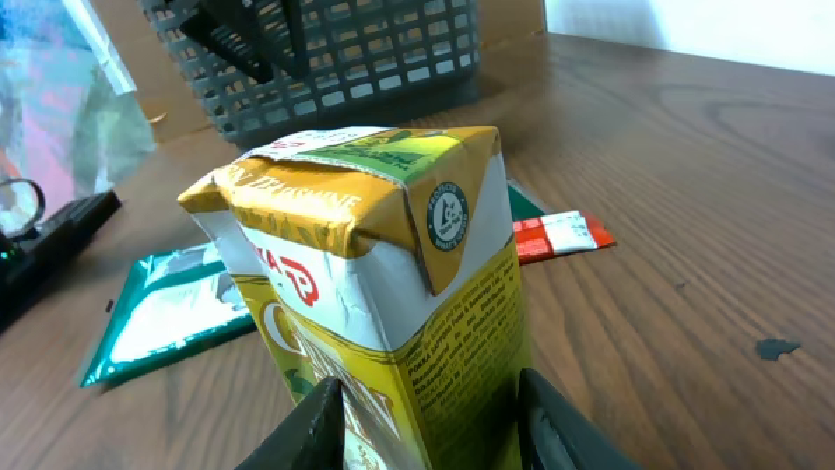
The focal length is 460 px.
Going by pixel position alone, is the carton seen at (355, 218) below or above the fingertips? Above
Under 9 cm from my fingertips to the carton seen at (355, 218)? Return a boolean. True
